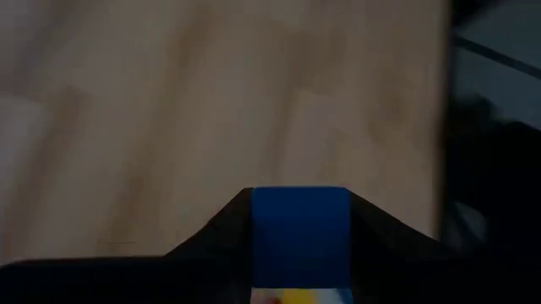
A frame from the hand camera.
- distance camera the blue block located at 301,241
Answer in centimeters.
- approx. 7.7 centimeters
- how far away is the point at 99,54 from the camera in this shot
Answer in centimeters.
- approx. 28.4 centimeters
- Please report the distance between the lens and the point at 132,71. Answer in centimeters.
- approx. 28.7 centimeters
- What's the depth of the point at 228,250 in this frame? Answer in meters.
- approx. 0.061 meters
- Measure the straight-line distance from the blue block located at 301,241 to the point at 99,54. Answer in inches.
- approx. 12.2 inches
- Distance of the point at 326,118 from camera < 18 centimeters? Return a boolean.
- false
